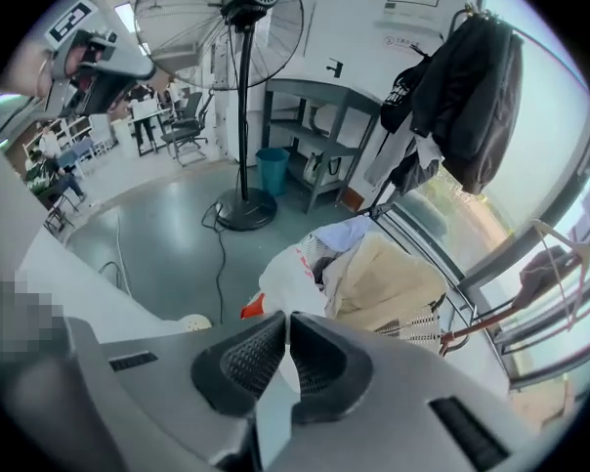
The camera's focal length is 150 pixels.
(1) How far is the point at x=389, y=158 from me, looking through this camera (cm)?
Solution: The depth is 53.4 cm.
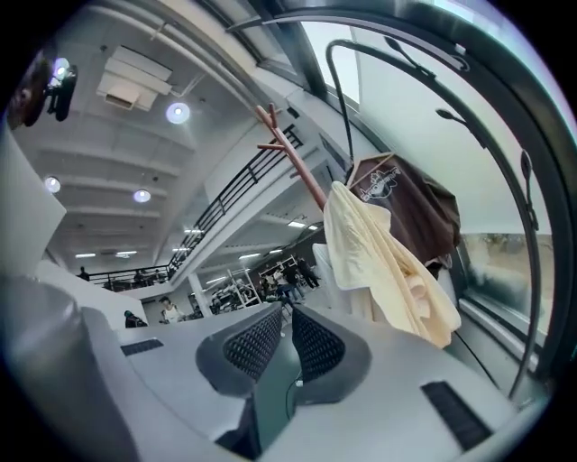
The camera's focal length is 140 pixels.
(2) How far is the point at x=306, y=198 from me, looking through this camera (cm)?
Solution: The depth is 386.6 cm.
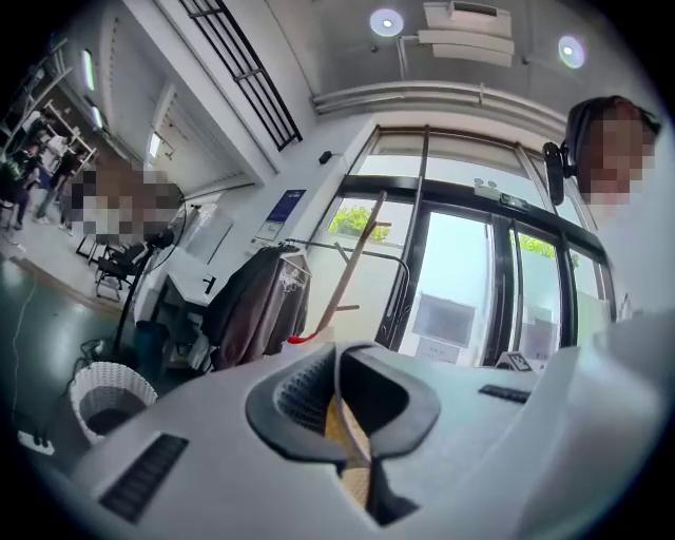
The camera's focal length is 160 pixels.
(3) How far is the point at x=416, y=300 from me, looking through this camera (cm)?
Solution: The depth is 111.4 cm.
